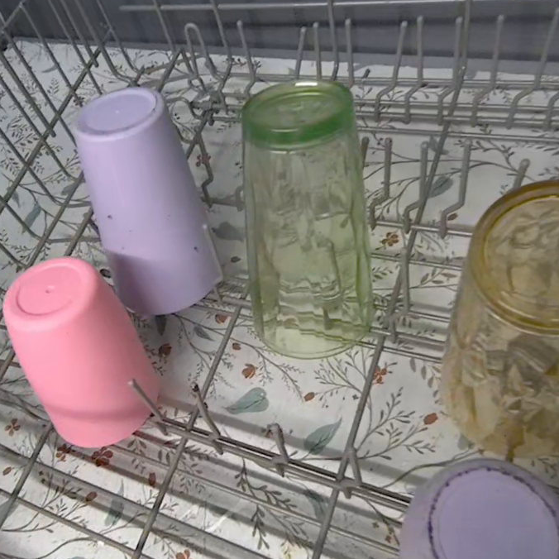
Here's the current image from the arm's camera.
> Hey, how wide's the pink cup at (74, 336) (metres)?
Close to 0.07 m.
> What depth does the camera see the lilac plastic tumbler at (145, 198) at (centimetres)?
It's 35 cm away.
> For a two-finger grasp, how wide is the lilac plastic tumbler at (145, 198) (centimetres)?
Somewhere near 7 cm.
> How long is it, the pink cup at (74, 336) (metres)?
That's around 0.12 m.
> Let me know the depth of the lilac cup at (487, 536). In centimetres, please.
20 cm from the camera.
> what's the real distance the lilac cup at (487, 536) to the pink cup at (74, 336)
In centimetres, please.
I'd say 23 cm.
